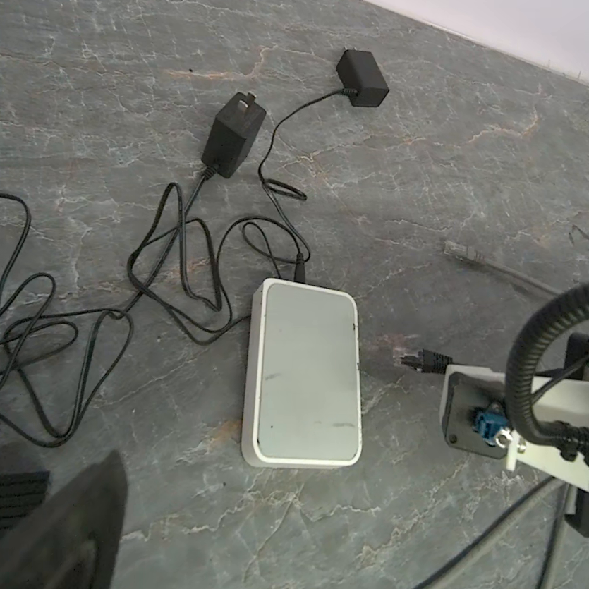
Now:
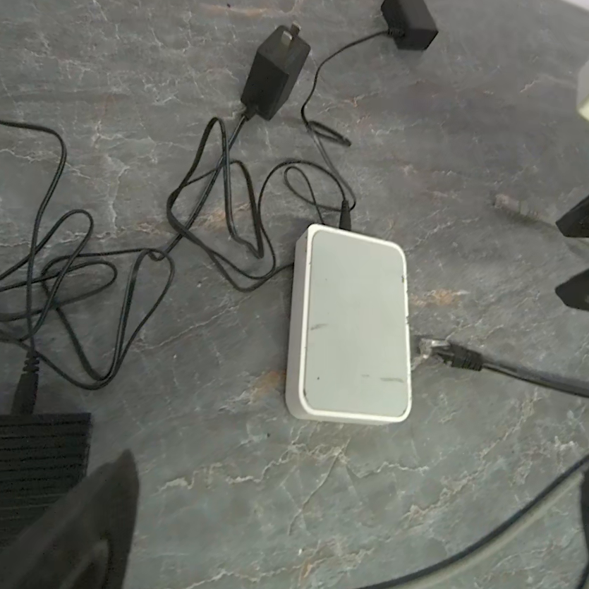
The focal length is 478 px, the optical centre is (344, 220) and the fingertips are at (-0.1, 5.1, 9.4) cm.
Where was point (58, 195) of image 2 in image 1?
[22, 259]
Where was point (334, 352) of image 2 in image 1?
[288, 400]
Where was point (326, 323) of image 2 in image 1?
[280, 372]
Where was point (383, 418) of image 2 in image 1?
[335, 462]
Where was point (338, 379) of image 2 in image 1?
[291, 426]
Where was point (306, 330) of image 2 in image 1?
[261, 380]
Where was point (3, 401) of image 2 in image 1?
out of view
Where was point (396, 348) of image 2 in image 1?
[347, 394]
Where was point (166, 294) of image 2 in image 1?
[125, 350]
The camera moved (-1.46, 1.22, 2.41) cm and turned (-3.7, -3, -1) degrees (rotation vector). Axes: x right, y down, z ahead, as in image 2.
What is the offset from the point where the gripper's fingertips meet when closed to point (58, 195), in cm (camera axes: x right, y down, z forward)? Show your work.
Same point in image 1: (22, 259)
Lens distortion: small, but non-square pixels can throw off triangulation
Estimated depth ≈ 26.4 cm
Right of the camera = (x - centre x) × depth / focal length = (58 - 344) × 26.4 / 478 = -15.8 cm
Down from the camera = (y - centre y) × depth / focal length = (195 - 220) × 26.4 / 478 = -1.4 cm
From the fingertips = (right, down, depth) - fingertips = (-15.8, -1.4, 26.4) - (-0.1, 5.1, 9.4) = (-15.7, -6.5, 17.0) cm
Between the fingers? no
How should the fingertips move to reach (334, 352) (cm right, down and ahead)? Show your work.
Same point in image 1: (288, 400)
Lens distortion: small
Corrected for the turn = (288, 400) rotated by (3.7, 3, 1) degrees = (311, 364)
Disparity in x = 311 - 334 = -23 px
Pixels from centre = 311 - 344 = -33 px
Depth = (focal length × move right - pixels from centre × move ahead) / disparity = (478 × (-1.46) - (-33) × 2.41) / (-23) = (-697.88 - (-79.53)) / (-23) = -618.35 / (-23) = 26.9 cm
Right of the camera ≈ -0.6 cm
Down from the camera ≈ 6.9 cm
From the fingertips = (right, down, depth) - fingertips = (-0.6, 6.9, 26.9) - (-0.1, 5.1, 9.4) = (-0.5, 1.8, 17.5) cm
Between the fingers? no
